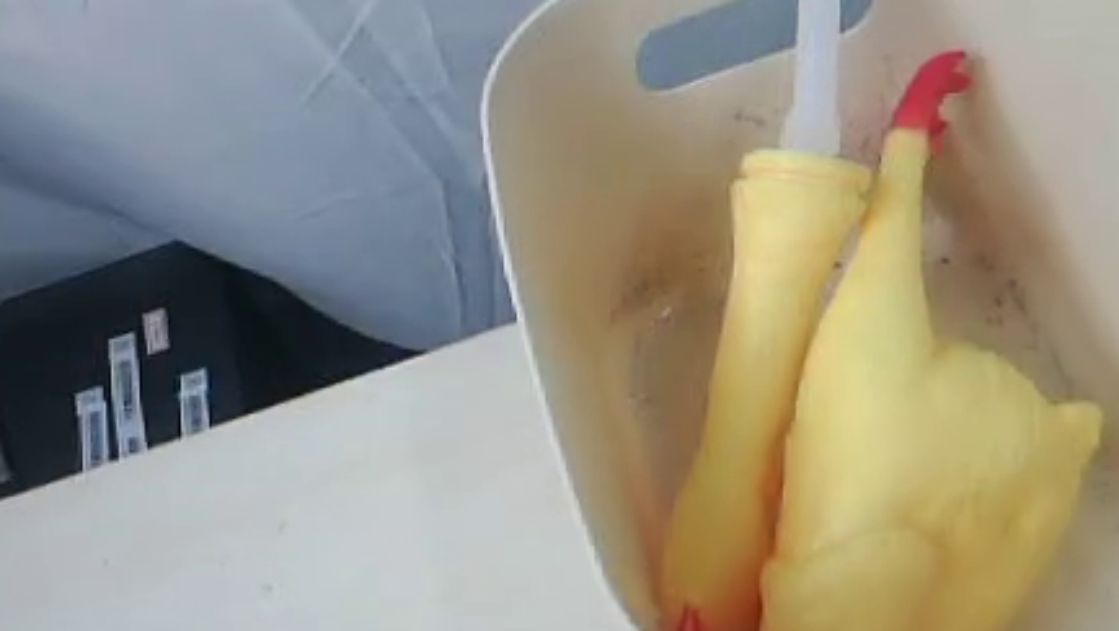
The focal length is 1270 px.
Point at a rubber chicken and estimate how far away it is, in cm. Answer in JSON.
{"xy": [931, 464], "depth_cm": 33.7}
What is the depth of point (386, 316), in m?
0.77
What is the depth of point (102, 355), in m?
0.84
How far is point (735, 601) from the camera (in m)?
0.37
